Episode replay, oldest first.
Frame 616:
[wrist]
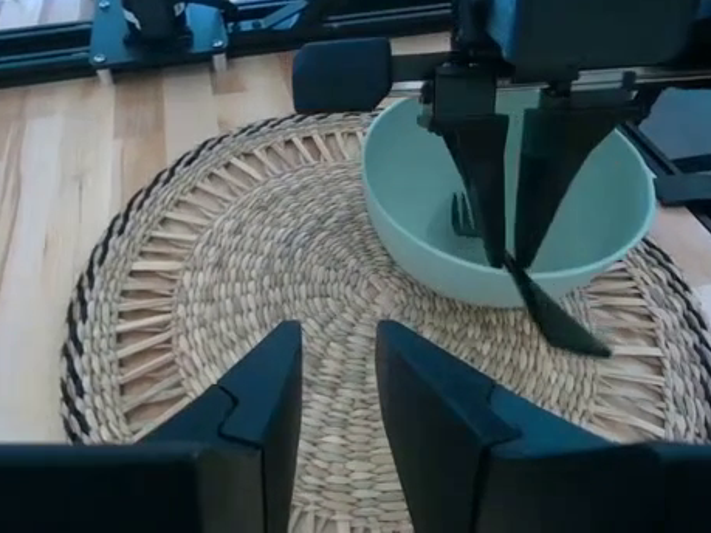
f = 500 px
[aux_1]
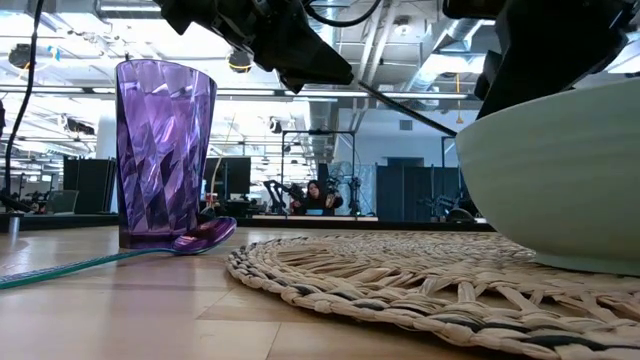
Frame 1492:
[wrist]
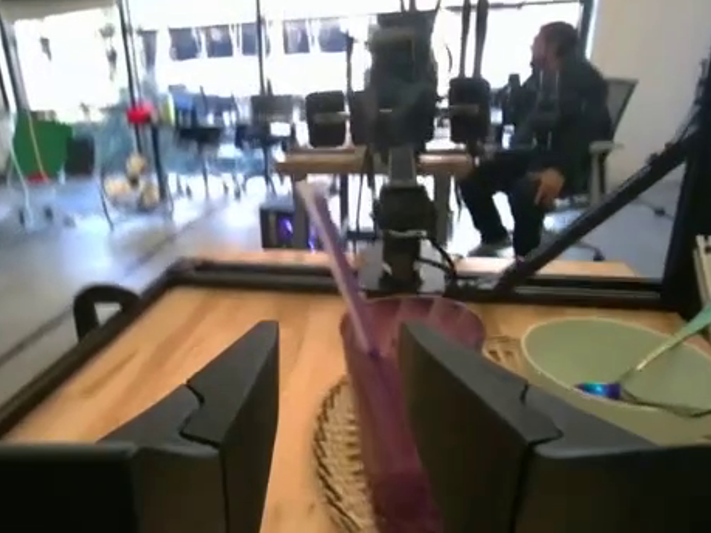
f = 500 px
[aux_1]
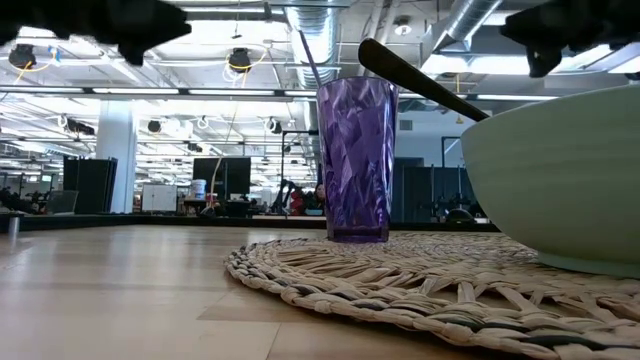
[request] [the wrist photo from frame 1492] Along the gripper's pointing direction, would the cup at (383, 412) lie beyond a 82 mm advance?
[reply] yes
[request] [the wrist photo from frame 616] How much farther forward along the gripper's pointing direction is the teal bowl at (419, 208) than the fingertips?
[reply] approximately 220 mm
